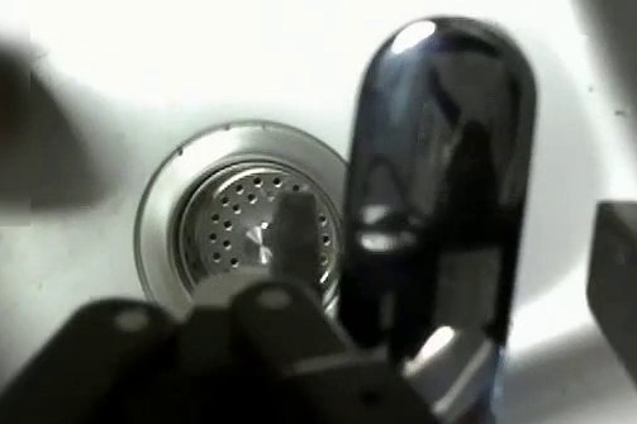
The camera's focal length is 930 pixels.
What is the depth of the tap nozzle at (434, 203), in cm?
14.5
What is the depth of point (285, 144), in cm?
45.7
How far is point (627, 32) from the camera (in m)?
0.401
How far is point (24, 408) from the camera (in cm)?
9.9
